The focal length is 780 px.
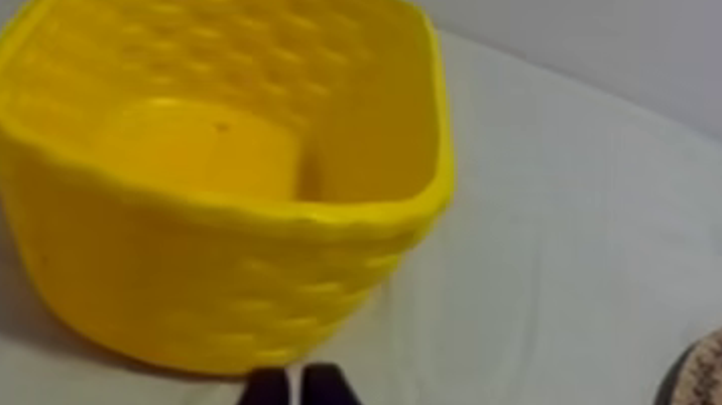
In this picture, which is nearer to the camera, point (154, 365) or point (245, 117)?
point (154, 365)

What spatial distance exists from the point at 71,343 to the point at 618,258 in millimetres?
364

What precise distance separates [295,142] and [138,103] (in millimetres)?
99

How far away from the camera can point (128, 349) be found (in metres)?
0.320

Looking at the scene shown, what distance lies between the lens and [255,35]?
0.457 meters

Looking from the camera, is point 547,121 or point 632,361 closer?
point 632,361

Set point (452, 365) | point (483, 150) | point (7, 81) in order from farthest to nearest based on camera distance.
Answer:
1. point (483, 150)
2. point (452, 365)
3. point (7, 81)

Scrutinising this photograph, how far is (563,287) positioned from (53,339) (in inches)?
11.99

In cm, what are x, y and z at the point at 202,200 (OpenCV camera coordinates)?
(-5.2, -0.1, 25.6)

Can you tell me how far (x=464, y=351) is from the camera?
40.8 centimetres

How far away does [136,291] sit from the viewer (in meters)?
0.290

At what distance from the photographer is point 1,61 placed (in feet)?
0.927

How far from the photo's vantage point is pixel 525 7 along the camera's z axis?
26.65 inches

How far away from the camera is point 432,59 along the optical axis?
375 mm

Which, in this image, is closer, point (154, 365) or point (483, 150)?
point (154, 365)

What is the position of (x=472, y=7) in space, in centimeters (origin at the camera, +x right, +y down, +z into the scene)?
(10.2, -17.5, 68.2)

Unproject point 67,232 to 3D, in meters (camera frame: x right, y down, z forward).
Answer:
(-0.108, 0.010, 0.274)

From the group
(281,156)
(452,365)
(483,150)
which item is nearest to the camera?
(452,365)

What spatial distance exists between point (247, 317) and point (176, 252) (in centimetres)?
4.8

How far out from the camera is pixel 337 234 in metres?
0.276

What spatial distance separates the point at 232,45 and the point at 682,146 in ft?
1.468

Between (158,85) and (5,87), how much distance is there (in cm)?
17.4

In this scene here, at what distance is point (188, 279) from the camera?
283mm
